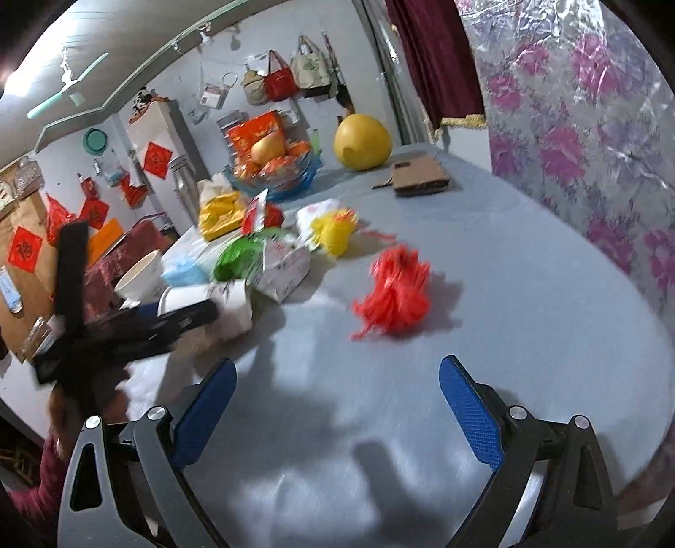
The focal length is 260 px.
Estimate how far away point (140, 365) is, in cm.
24.3
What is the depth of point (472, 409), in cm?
7.8
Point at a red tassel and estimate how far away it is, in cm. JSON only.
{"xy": [397, 305], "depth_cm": 16.2}
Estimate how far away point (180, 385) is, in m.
0.20
